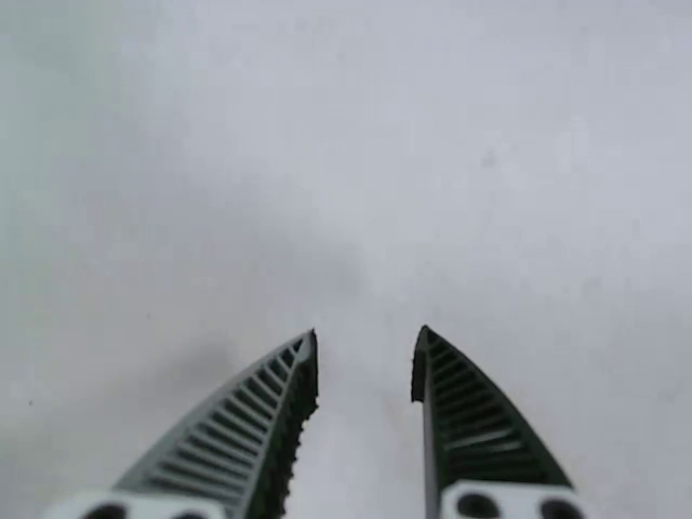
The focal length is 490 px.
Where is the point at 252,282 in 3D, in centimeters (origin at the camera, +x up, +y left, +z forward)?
(-0.7, 2.8, 14.8)

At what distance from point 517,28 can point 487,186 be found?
56mm

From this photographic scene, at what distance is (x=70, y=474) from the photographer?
0.138m

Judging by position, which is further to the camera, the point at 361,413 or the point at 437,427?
the point at 361,413

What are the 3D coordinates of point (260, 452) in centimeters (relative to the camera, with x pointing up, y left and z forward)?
(-3.4, 1.5, 8.8)

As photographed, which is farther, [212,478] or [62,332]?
[62,332]

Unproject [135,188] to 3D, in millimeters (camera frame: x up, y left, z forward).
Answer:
(22, 63, 148)

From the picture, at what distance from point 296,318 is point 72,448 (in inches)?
2.85

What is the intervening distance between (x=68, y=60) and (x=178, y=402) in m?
0.110

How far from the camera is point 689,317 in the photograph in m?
0.159

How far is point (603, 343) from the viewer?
0.512 feet

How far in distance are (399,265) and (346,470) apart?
2.49 inches

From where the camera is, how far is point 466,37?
16.3 cm

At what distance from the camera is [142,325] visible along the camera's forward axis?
0.144m

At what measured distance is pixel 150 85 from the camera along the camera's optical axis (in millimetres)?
152

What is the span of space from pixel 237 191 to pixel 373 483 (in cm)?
9.7

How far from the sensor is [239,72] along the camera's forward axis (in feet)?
0.508

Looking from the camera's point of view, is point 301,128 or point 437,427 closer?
point 437,427

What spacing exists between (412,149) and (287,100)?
0.141 feet

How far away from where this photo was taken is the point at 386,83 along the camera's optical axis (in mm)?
159

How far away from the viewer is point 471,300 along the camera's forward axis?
0.504ft
